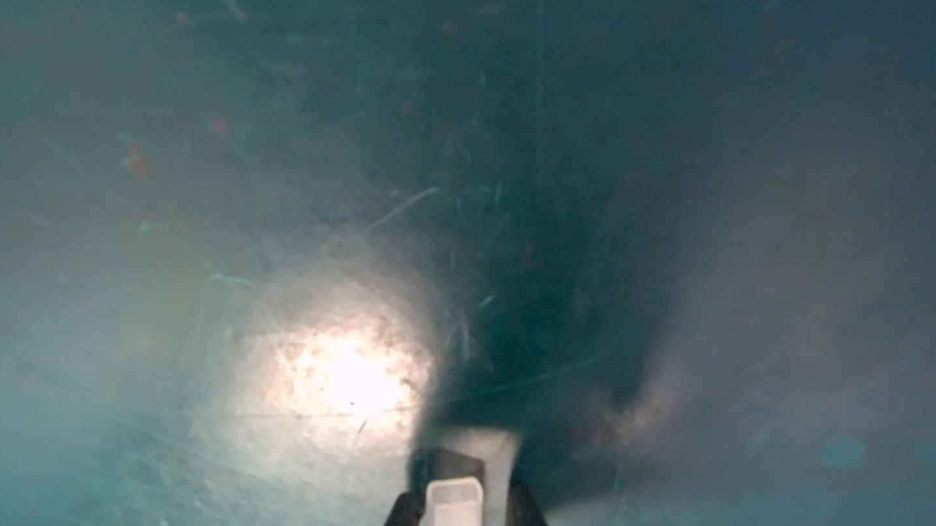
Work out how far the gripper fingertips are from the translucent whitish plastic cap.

Approximately 1.0 cm

